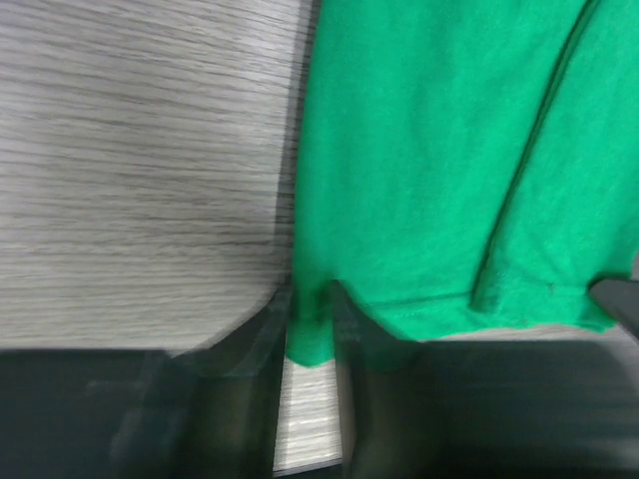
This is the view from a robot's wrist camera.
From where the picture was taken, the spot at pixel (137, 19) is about 10.4 centimeters away.
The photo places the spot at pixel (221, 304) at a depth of 14.4 centimeters.
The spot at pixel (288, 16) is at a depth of 11.6 centimeters.
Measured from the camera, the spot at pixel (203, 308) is 14.2 centimeters away.
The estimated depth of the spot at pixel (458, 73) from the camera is 13.8 centimeters.
